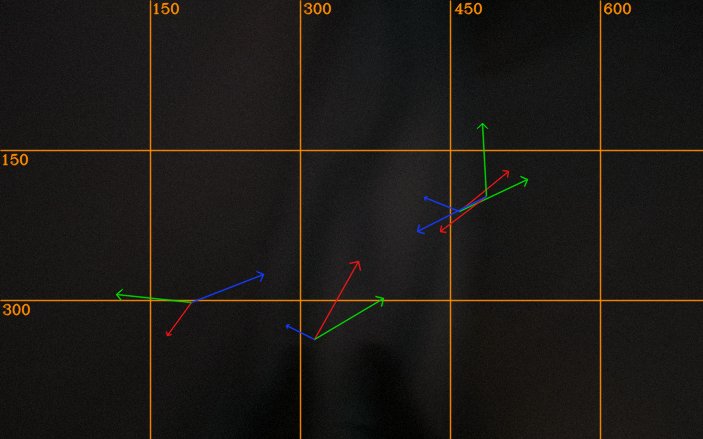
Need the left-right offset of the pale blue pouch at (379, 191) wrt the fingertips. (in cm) 1.7 right
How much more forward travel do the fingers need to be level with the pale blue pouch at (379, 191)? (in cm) 2.5
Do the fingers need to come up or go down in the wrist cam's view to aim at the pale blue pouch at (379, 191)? up
